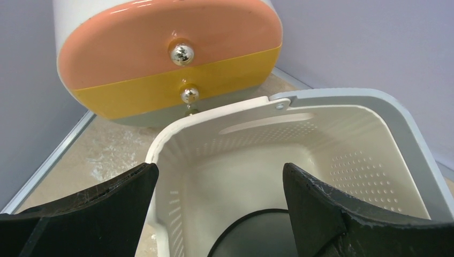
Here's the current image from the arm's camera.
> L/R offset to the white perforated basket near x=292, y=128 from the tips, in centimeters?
Right: 9.1 cm
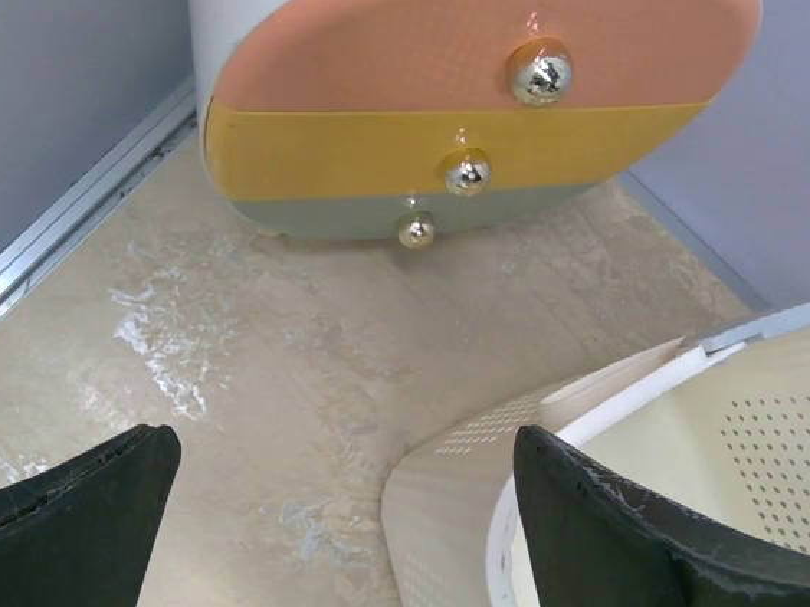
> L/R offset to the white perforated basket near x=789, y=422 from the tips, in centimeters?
Right: 24.8 cm
